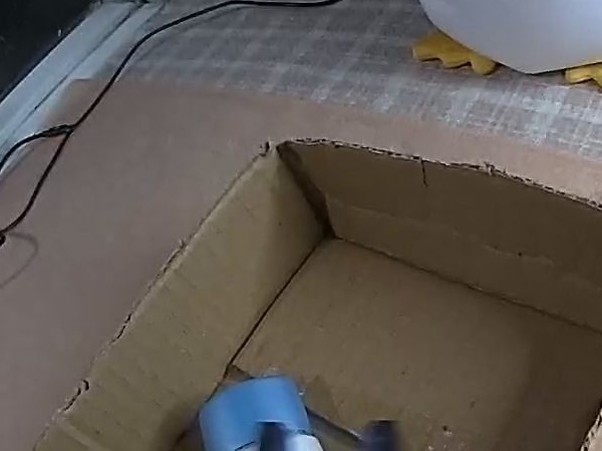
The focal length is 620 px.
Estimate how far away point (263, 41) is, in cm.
45.3
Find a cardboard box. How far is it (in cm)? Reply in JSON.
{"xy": [471, 306], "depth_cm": 24.9}
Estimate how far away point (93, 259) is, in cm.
37.3
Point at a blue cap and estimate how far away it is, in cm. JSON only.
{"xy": [231, 419], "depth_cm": 22.9}
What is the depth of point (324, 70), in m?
0.398
